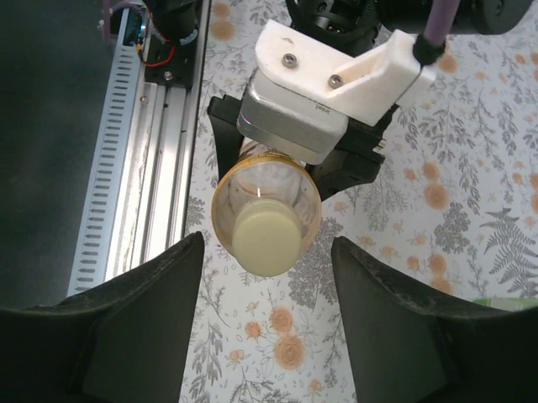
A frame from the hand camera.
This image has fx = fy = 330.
fingertip-to-pale yellow cap seen at (266, 240) distance ... 0.009 m
